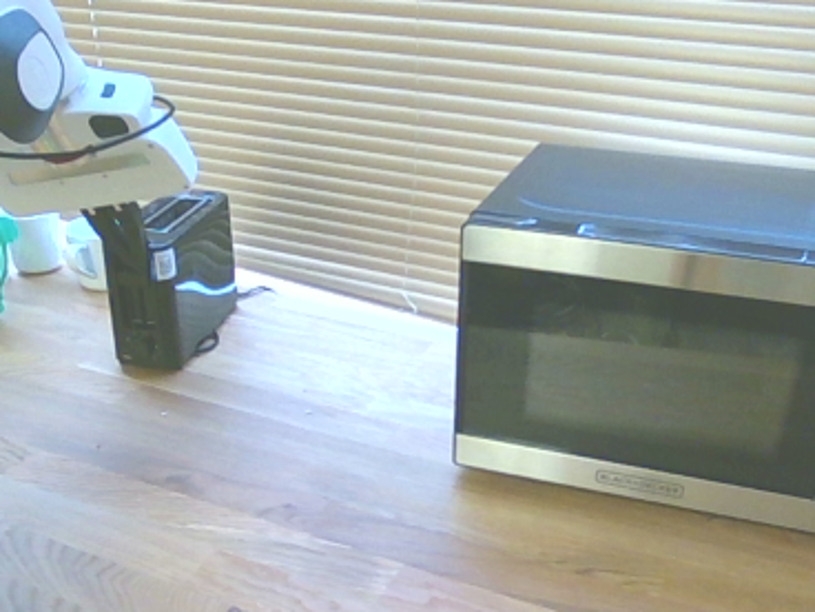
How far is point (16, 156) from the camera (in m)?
0.802
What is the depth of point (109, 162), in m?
0.811
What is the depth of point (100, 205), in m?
0.856
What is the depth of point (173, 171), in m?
0.815
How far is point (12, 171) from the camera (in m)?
0.819
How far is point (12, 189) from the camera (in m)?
0.832
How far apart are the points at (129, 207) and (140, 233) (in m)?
0.035
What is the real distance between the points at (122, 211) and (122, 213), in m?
0.003
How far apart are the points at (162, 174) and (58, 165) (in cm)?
9.5
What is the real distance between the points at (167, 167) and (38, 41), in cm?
16.8
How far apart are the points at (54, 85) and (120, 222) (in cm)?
20.5
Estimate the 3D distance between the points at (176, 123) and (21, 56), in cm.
17.7
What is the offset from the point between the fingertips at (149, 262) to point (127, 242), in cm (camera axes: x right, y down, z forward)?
-1.1, -1.4, -3.8
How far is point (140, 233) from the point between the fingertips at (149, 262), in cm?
5.1
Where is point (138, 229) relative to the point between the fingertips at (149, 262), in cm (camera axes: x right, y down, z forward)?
0.5, -2.4, -5.2
